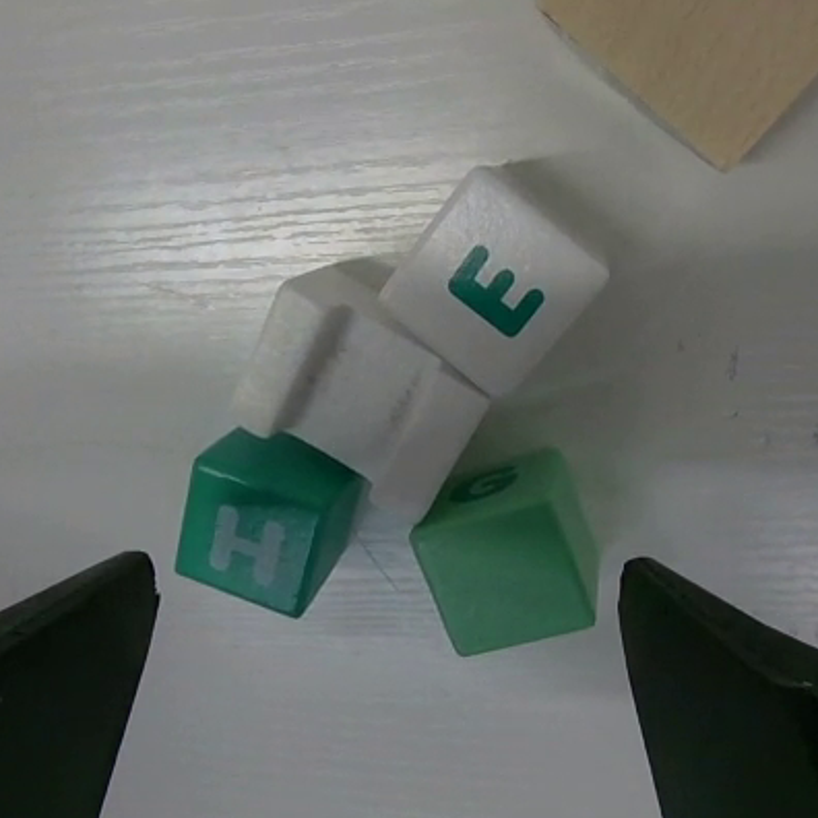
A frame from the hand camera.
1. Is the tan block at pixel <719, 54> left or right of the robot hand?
Right
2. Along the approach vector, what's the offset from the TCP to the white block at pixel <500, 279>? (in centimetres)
Approximately 3 centimetres
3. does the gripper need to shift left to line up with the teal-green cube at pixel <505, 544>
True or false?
False
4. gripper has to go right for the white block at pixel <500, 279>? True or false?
True
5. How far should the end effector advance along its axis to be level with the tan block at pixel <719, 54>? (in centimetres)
Approximately 5 centimetres
